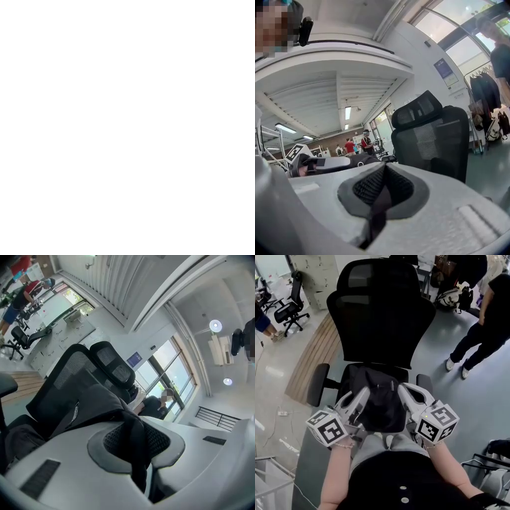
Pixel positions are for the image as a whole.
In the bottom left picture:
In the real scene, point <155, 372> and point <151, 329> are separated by 168 cm, point to point.
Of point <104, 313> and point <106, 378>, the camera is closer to point <106, 378>.
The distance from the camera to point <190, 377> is 357 cm.
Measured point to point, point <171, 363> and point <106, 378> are 344 cm apart.
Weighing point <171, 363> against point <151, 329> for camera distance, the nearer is point <151, 329>.
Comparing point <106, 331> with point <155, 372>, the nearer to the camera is point <106, 331>.
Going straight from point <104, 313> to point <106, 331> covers 73 cm.
